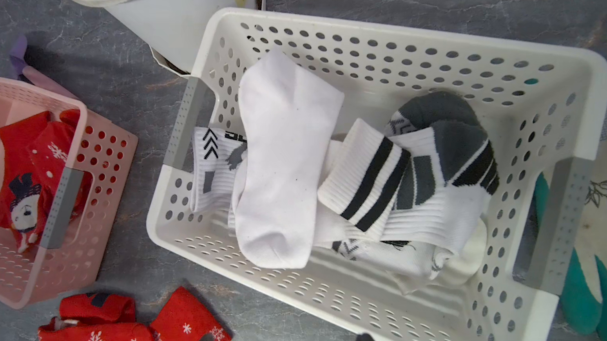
Operator: Grasp planning: width of the white basket?
Robot: 207 millimetres
Operator: What length does the white basket have?
Robot: 293 millimetres
Operator: Estimate the camera's range to the plain white sock at (290, 104).
Robot: 226 millimetres
Operator: Can you tell how far the white basket is from the camera?
Robot: 199 millimetres
